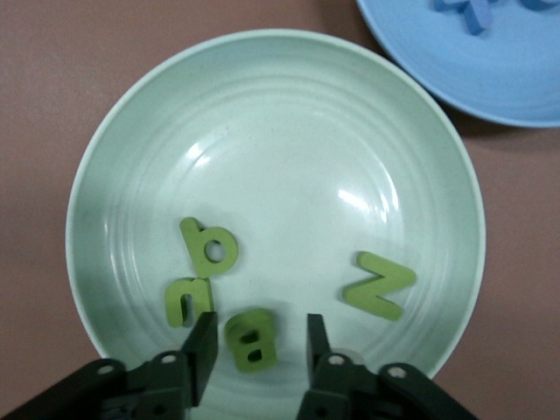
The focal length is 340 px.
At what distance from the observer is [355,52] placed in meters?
0.160

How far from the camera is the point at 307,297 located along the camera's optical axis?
183 mm

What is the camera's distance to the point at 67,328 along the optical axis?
0.182 metres

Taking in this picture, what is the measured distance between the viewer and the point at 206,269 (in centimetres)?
17.2

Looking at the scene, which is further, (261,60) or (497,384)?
(497,384)

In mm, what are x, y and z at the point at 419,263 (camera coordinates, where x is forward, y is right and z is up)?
(182, 74, -27)

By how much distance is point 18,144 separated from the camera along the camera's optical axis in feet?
0.586

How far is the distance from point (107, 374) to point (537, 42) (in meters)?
0.259

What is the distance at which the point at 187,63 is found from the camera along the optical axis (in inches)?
6.20

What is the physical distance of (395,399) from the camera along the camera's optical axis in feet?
0.335

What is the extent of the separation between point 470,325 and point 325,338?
0.351 feet

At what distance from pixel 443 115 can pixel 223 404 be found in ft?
0.588

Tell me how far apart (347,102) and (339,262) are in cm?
8.5

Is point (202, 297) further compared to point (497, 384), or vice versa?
point (497, 384)

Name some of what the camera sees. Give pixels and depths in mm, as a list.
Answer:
- green letter (248,337): 177 mm
- plate (289,115): 180 mm

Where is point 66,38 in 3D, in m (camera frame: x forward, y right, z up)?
(0.178, -0.115, 0.093)

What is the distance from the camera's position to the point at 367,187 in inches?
7.21
